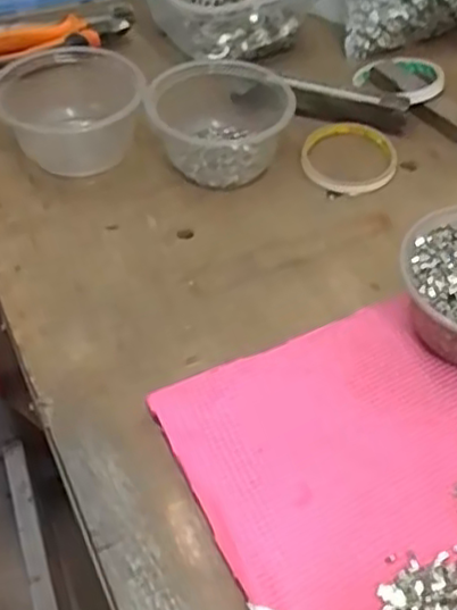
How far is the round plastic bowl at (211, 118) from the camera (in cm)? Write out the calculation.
Edge pixels: (144, 107), (296, 107)
Real size: about 12.8 cm
Size in pixels = 296 - 144 = 152 px
Focal length: about 740 px
Depth = focal length * real size / size in pixels = 740 * 12.8 / 152 = 62.3 cm
